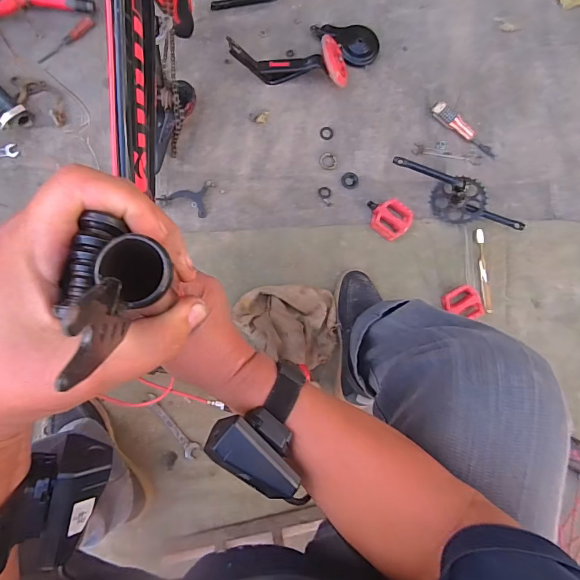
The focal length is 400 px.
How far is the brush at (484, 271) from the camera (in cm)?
87.6
